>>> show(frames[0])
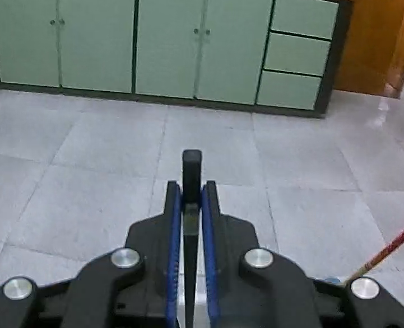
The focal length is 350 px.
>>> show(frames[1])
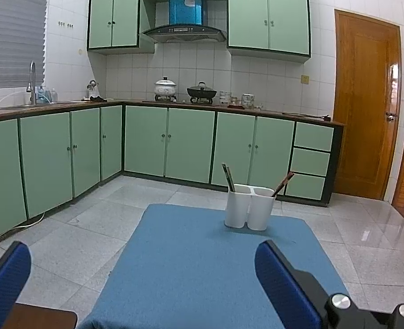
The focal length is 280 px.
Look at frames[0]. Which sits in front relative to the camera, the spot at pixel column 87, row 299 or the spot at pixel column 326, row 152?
the spot at pixel column 87, row 299
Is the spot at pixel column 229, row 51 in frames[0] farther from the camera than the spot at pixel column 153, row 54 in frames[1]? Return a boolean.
false
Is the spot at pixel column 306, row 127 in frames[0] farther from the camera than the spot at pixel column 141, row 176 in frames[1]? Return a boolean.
false
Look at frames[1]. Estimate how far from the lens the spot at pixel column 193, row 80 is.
approx. 3.02 m
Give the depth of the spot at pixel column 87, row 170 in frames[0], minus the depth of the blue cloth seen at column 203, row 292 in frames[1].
0.94 m
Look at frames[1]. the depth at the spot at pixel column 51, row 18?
approx. 2.09 m
